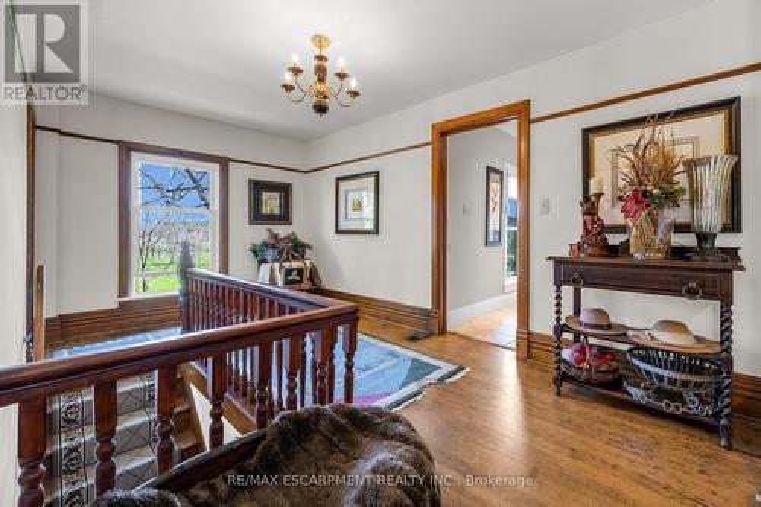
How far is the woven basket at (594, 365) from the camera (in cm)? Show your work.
Edge pixels: (561, 368), (619, 369)
Real span ≈ 37.5 cm
Apparent span = √((619 − 561)² + (369 − 368)²) = 58 px
Focal length ≈ 350 px
Depth = focal length × real span / apparent span = 350 × 37.5 / 58 = 226.3 cm
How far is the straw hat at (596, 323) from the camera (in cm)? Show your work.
Edge pixels: (564, 321), (626, 327)
Real span ≈ 40.5 cm
Apparent span = √((626 − 564)² + (327 − 321)²) = 62 px
Depth = focal length × real span / apparent span = 350 × 40.5 / 62 = 228.6 cm
